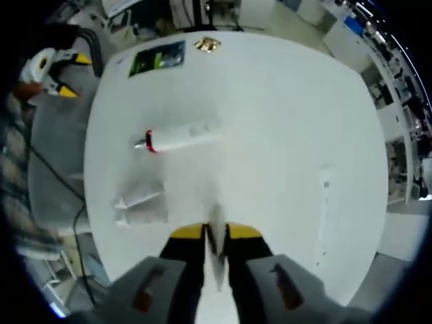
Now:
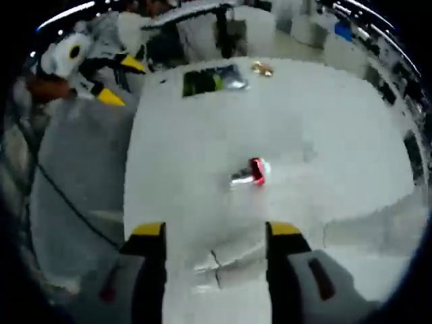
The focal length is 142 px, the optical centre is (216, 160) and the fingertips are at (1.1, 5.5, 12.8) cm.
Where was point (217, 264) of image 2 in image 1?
[125, 206]
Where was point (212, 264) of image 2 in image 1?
[122, 205]
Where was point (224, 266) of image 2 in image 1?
[130, 208]
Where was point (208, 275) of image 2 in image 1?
[121, 214]
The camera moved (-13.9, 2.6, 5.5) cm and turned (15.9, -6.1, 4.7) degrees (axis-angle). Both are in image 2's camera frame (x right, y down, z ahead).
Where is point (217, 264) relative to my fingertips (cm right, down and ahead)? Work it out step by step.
Same point in image 1: (125, 206)
Lens distortion: too large to triangulate
Depth ≈ 14.3 cm
Right of the camera ≈ 0.2 cm
Down from the camera ≈ 13.1 cm
From the fingertips = (right, down, depth) - fingertips = (0.2, 13.1, 14.3) - (1.1, 5.5, 12.8) = (-0.9, 7.6, 1.5) cm
Is that point where the fingertips would close? no
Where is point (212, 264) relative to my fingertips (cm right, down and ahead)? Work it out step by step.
Same point in image 1: (122, 205)
Lens distortion: too large to triangulate
Depth ≈ 14.4 cm
Right of the camera ≈ -0.5 cm
Down from the camera ≈ 13.1 cm
From the fingertips = (right, down, depth) - fingertips = (-0.5, 13.1, 14.4) - (1.1, 5.5, 12.8) = (-1.6, 7.6, 1.6) cm
Is that point where the fingertips would close? no
